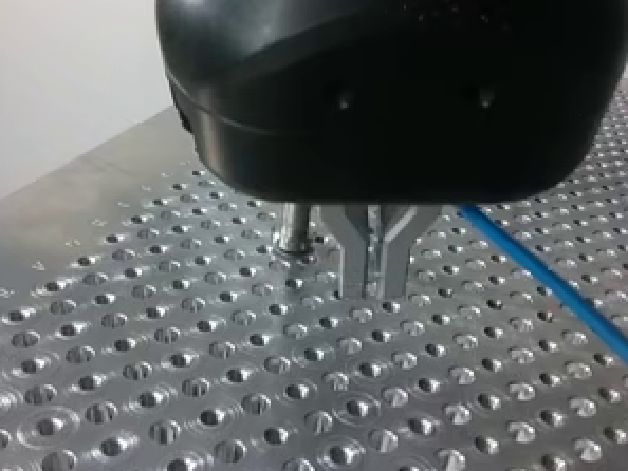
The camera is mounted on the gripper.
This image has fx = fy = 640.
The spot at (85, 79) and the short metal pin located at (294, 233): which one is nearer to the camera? the short metal pin located at (294, 233)
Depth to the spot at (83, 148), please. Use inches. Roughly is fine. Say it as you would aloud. fifty-seven inches
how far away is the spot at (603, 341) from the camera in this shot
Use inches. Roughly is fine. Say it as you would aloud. ten inches
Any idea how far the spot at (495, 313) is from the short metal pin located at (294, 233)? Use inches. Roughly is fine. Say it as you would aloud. four inches
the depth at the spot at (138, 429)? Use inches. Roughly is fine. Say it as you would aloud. seven inches
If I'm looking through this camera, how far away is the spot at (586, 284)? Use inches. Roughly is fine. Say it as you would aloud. eleven inches
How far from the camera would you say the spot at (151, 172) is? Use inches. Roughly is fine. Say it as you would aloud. thirteen inches
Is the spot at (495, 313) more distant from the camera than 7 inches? yes
